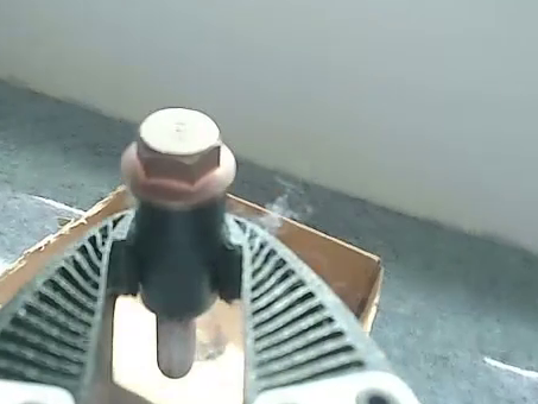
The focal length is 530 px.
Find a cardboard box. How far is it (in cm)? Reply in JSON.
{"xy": [352, 270], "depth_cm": 31.5}
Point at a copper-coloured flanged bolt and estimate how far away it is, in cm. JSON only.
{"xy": [179, 164], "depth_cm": 9.8}
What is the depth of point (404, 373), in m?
0.306
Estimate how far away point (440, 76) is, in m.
0.424
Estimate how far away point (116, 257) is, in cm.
11.1
